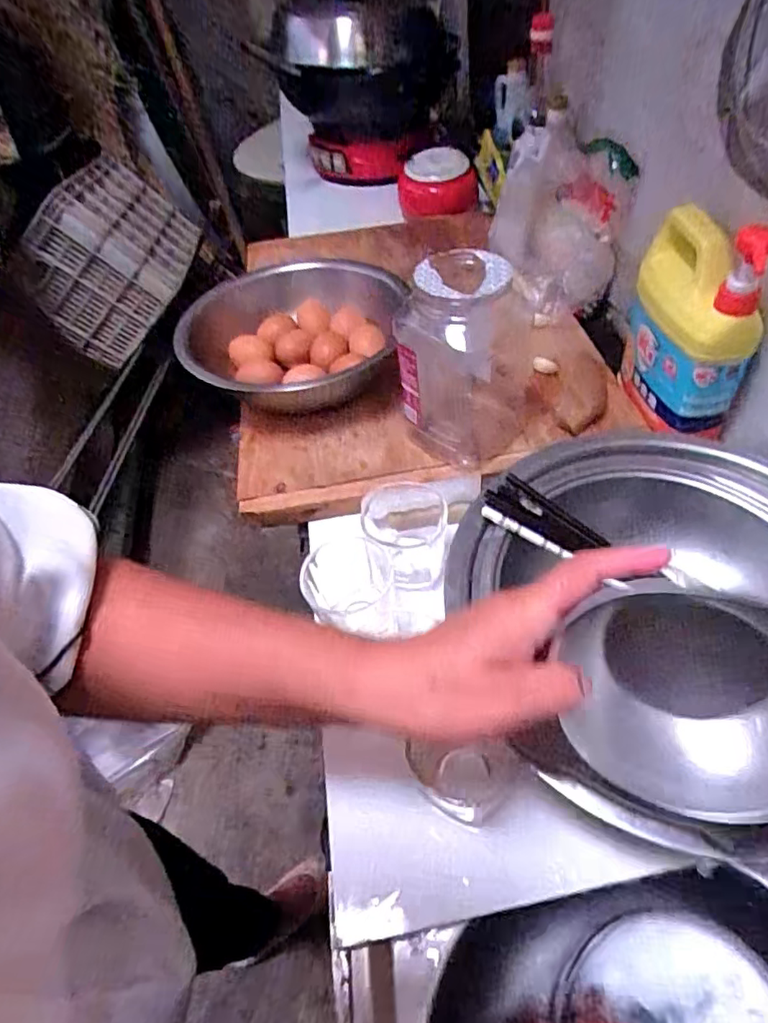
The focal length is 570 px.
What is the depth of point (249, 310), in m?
0.623
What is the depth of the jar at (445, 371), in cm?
54.3
